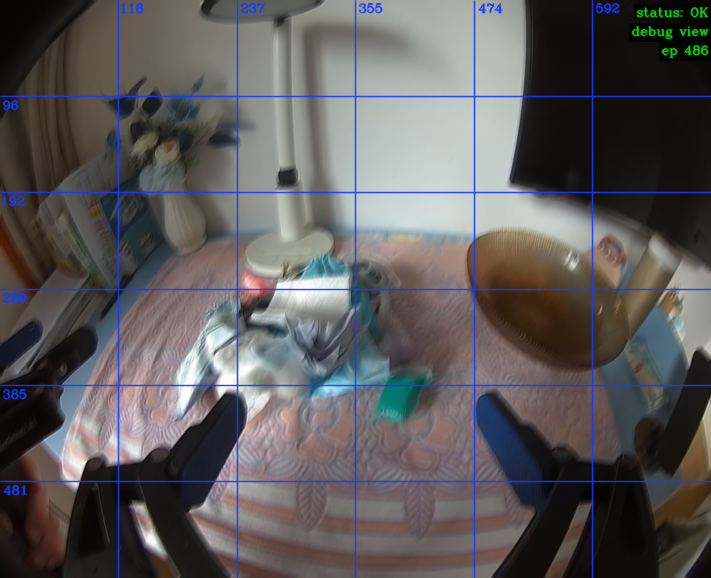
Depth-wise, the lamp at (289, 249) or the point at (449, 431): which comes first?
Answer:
point at (449, 431)
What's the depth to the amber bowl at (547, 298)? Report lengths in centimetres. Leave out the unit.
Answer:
38.6
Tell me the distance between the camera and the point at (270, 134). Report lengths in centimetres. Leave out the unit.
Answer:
40.6
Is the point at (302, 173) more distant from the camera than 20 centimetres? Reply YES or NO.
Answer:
YES
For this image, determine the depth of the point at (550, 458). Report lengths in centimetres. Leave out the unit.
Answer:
5.9
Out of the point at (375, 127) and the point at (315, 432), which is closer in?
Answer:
point at (315, 432)
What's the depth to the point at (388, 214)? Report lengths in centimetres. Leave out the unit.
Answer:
52.7
